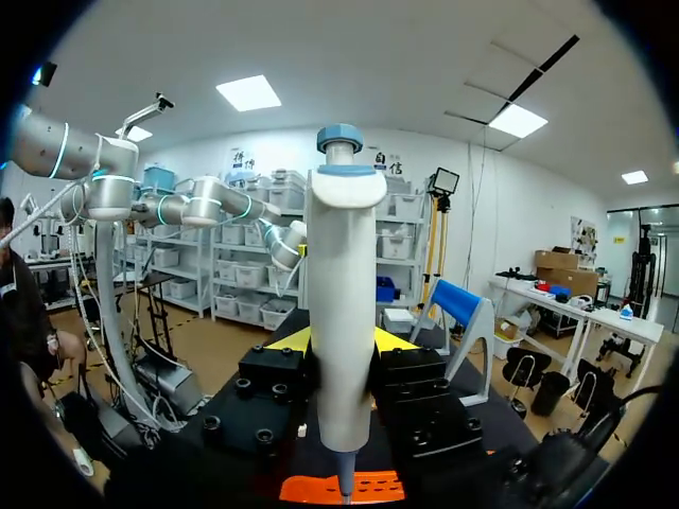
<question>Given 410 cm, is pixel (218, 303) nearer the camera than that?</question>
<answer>yes</answer>
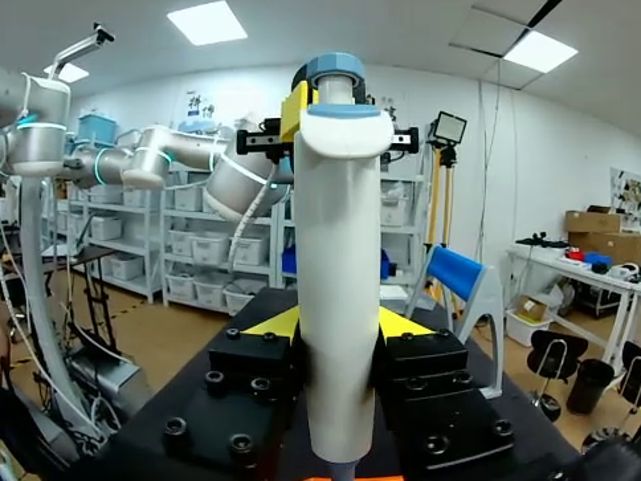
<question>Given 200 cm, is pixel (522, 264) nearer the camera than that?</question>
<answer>no</answer>
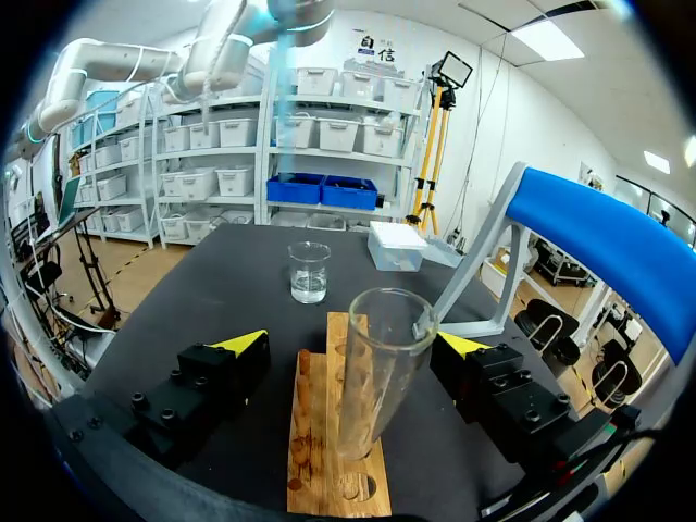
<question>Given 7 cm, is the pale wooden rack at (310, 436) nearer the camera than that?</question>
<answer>no</answer>
